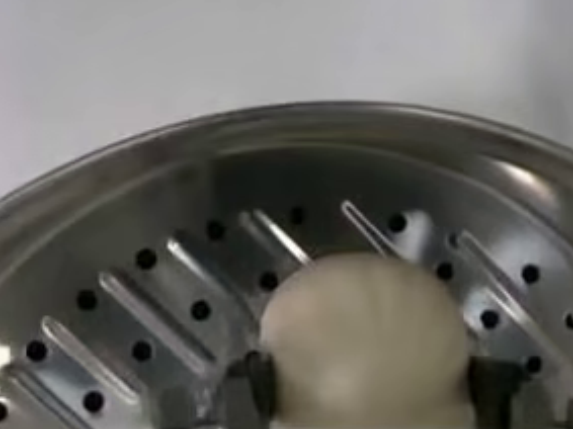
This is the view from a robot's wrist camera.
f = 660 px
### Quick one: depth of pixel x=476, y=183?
about 23.0 cm

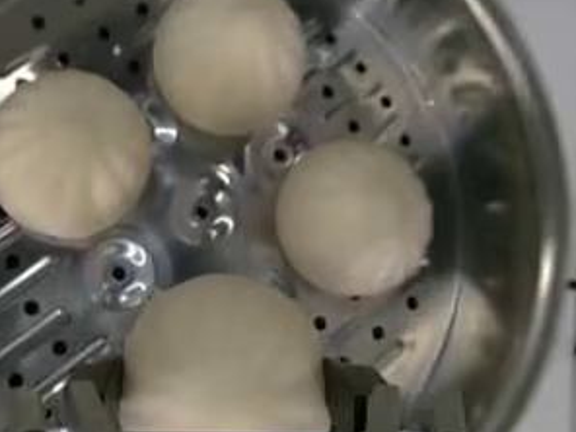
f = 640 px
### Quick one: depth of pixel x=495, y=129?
about 31.3 cm

